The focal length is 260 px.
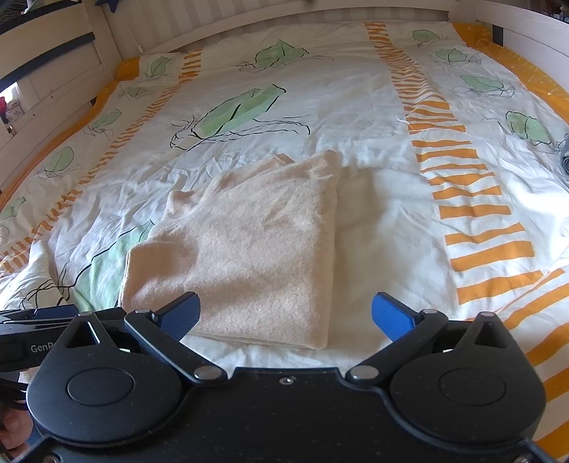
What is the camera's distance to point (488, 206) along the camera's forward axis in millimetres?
230

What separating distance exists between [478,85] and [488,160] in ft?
1.271

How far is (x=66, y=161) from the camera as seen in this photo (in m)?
0.609

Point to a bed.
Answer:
(473, 39)

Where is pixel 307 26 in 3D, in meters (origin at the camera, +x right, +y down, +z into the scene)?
(0.084, -0.887, 0.887)

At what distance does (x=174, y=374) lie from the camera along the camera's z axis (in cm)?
5.3

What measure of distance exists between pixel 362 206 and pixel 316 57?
769 mm

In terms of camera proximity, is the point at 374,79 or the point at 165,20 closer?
the point at 374,79

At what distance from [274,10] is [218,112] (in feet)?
2.535

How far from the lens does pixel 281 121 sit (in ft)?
1.501

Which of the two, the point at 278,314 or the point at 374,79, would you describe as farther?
the point at 374,79

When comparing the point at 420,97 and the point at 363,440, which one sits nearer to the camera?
the point at 363,440

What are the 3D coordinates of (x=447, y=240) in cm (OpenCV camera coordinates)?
(15.4, 0.7, 22.2)

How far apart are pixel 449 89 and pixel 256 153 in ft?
1.508

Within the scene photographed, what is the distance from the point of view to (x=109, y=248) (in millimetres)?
339

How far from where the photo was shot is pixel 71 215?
45.5 centimetres

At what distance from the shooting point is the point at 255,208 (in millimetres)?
254

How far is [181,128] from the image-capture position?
1.959 feet
